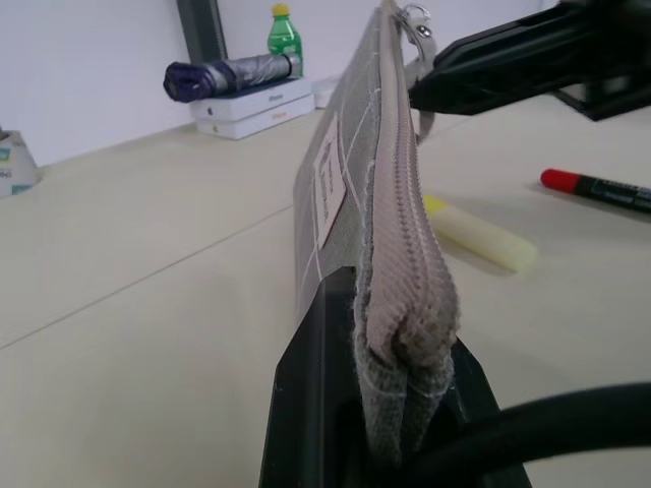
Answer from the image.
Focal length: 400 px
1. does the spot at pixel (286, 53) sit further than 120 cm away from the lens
no
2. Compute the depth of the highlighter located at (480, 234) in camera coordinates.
29 cm
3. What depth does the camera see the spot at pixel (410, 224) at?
6 cm
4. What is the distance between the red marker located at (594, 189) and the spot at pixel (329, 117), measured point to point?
26 cm
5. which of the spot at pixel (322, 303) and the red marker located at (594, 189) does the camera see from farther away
the red marker located at (594, 189)
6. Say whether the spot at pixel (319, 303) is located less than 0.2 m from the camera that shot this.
yes
